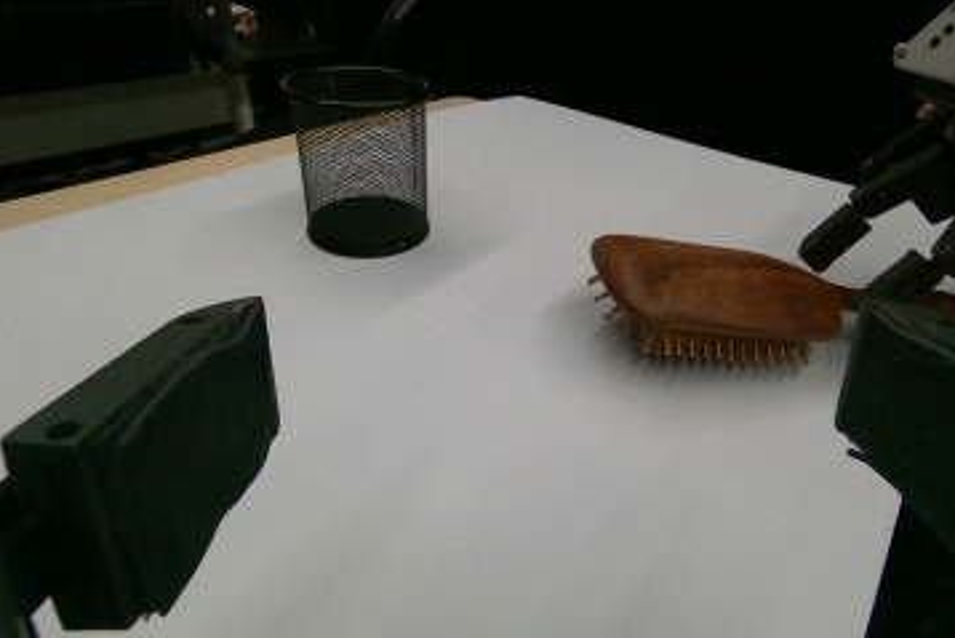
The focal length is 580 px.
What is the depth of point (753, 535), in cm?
22.6
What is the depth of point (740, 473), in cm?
25.0
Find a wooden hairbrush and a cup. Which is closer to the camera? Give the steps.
Wooden hairbrush: pixel (721, 305), depth ~ 28.4 cm
Cup: pixel (356, 105), depth ~ 31.4 cm
Compare the depths: 28.4 < 31.4
Answer: wooden hairbrush
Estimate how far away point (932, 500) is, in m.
0.076
